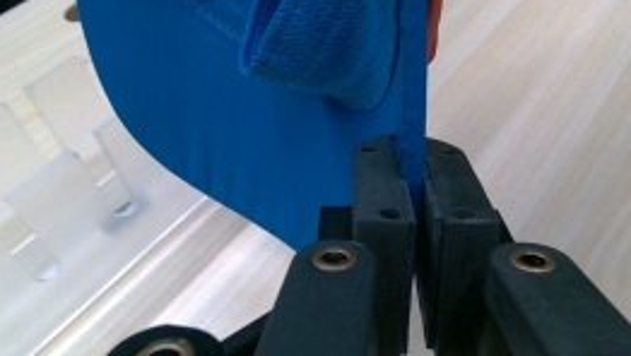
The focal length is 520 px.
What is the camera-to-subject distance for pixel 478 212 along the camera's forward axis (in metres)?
0.082

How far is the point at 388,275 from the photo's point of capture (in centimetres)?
8.3

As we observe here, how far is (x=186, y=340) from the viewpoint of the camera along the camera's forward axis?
0.064m

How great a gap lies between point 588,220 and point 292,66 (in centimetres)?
15.7

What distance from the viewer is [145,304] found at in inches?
9.38

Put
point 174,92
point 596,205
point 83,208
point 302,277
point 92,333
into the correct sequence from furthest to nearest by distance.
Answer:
point 83,208
point 92,333
point 596,205
point 174,92
point 302,277

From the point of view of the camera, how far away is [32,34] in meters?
0.458

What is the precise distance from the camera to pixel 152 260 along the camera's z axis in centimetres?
25.5

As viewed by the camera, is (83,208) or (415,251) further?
(83,208)

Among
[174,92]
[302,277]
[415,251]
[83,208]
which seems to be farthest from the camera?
[83,208]

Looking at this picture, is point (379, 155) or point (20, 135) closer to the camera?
point (379, 155)

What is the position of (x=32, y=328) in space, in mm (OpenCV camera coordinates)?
(-123, 66, 242)

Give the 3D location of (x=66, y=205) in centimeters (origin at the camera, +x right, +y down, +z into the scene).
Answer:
(-13.2, 1.5, 29.4)

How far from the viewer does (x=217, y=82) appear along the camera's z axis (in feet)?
0.579

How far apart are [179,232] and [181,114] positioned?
0.293 feet

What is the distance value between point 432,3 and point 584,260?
15.0 cm

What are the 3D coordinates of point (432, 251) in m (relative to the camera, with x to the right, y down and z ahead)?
(0.019, 0.012, 0.084)

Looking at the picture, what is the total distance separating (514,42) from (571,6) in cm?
5.1

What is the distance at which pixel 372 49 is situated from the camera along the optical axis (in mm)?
107

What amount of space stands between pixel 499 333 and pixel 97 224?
0.807 feet

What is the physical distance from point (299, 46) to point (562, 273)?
0.230 ft

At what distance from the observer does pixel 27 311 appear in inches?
9.81

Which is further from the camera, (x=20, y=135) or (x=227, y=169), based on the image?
(x=20, y=135)
